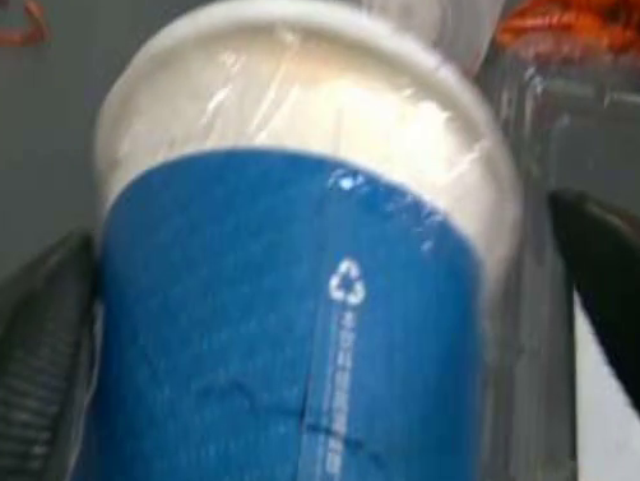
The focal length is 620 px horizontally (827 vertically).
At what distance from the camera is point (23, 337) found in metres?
0.092

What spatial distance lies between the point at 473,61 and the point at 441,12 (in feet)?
0.066

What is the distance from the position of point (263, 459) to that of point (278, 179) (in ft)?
0.107

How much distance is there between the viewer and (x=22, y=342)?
0.092 meters

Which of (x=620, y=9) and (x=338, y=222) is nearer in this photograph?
(x=338, y=222)

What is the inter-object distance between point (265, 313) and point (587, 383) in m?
0.120

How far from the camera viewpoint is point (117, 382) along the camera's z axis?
99mm

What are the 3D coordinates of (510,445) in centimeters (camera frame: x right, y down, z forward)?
(4.9, 4.0, 16.8)

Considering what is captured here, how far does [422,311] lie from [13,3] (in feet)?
0.764

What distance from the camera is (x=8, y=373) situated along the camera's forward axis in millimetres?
87

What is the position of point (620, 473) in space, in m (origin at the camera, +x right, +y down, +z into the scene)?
(0.075, 0.044, 0.166)

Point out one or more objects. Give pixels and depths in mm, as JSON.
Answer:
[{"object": "cup", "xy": [292, 357], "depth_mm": 93}]

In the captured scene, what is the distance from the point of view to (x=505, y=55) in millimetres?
243

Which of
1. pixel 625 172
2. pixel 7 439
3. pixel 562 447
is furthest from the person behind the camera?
pixel 625 172

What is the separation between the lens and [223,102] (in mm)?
105

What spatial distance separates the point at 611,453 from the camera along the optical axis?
0.555ft

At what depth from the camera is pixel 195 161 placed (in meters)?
0.103

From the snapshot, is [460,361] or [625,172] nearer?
[460,361]
